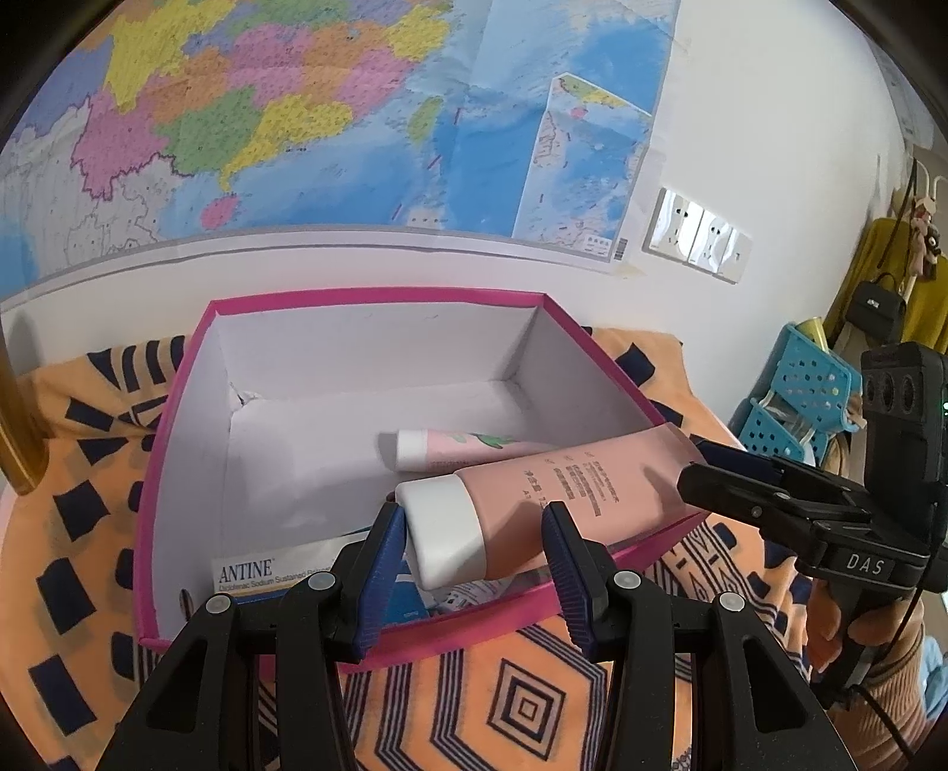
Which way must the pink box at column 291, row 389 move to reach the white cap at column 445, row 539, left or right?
Right

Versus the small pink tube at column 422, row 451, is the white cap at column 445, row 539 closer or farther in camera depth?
Closer

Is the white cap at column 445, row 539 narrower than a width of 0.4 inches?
No

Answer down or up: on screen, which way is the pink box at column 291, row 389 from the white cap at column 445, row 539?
Up

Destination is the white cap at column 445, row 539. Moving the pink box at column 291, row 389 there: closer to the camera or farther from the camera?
Closer

